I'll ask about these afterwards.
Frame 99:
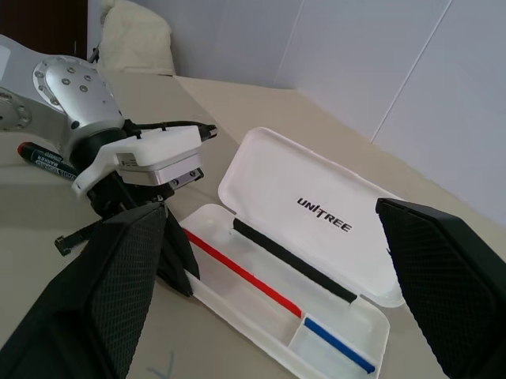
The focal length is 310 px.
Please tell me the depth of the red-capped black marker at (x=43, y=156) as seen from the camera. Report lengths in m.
0.323 meters
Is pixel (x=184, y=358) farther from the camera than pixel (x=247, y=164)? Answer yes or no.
No
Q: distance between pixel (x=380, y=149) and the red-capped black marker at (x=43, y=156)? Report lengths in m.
0.699 meters
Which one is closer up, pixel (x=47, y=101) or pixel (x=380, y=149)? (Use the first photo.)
Pixel (x=47, y=101)
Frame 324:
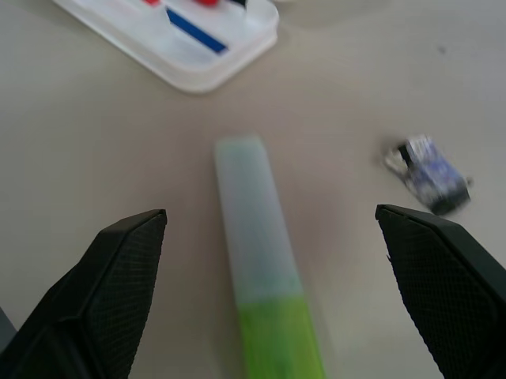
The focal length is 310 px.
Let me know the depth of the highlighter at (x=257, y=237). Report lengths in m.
0.154 meters
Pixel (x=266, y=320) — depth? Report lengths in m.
0.131 meters
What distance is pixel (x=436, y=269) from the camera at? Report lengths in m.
0.071 meters
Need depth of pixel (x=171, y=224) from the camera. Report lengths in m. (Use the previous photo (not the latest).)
0.243 meters
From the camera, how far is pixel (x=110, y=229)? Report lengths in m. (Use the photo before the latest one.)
0.075 meters
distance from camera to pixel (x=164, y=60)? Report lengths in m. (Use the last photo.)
0.209 meters
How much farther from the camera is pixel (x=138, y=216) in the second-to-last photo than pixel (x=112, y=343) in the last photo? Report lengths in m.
0.021 meters
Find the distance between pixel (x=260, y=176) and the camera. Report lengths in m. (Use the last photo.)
0.172 meters
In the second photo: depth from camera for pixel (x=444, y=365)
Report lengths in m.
0.068 meters
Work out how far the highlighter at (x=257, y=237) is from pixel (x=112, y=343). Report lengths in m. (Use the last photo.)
0.097 meters
